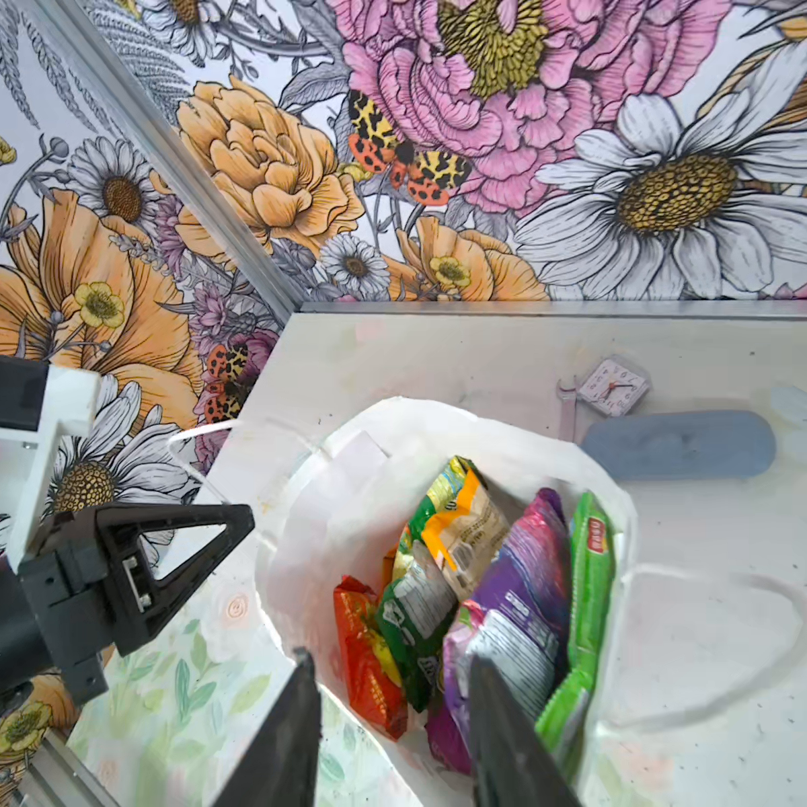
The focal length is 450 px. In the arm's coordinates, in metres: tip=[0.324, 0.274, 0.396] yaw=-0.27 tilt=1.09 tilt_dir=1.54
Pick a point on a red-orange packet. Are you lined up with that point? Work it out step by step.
Red-orange packet: at (366, 656)
Spot straight below the gripper: (571, 724)
Gap right in the image ≈ -0.099 m
Gap up in the image ≈ 0.033 m
Image right, in the arm's axes = (cos(yaw), sin(yaw)) = (cos(-0.27), sin(-0.27)) = (0.964, -0.267)
Image up, in the arm's axes = (-sin(yaw), cos(yaw)) = (0.267, 0.964)
Move = gap right · image right + gap up · image up = -0.099 · (0.964, -0.267) + 0.033 · (0.267, 0.964) = (-0.087, 0.058) m
New position = tip + move = (0.324, 0.274) + (-0.087, 0.058) = (0.237, 0.332) m
Distance to move = √((-0.087)² + 0.058²) = 0.105 m
Lined up (within 0.02 m)? 0.105 ≥ 0.02, so no
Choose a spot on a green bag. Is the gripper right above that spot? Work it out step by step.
Green bag: at (588, 594)
Spot straight below the gripper: (571, 724)
Gap right in the image ≈ 0.039 m
Gap up in the image ≈ 0.052 m
Image right, in the arm's axes = (cos(yaw), sin(yaw)) = (cos(-0.27), sin(-0.27)) = (0.964, -0.267)
Image up, in the arm's axes = (-sin(yaw), cos(yaw)) = (0.267, 0.964)
Move = gap right · image right + gap up · image up = 0.039 · (0.964, -0.267) + 0.052 · (0.267, 0.964) = (0.051, 0.040) m
New position = tip + move = (0.324, 0.274) + (0.051, 0.040) = (0.375, 0.314) m
Distance to move = √(0.051² + 0.040²) = 0.065 m
Lined up (within 0.02 m)? 0.065 ≥ 0.02, so no
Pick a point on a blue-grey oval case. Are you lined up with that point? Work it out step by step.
Blue-grey oval case: at (681, 444)
Spot straight below the gripper: (571, 724)
Gap right in the image ≈ 0.147 m
Gap up in the image ≈ 0.208 m
Image right, in the arm's axes = (cos(yaw), sin(yaw)) = (cos(-0.27), sin(-0.27)) = (0.964, -0.267)
Image up, in the arm's axes = (-sin(yaw), cos(yaw)) = (0.267, 0.964)
Move = gap right · image right + gap up · image up = 0.147 · (0.964, -0.267) + 0.208 · (0.267, 0.964) = (0.197, 0.161) m
New position = tip + move = (0.324, 0.274) + (0.197, 0.161) = (0.521, 0.435) m
Distance to move = √(0.197² + 0.161²) = 0.254 m
Lined up (within 0.02 m)? 0.254 ≥ 0.02, so no
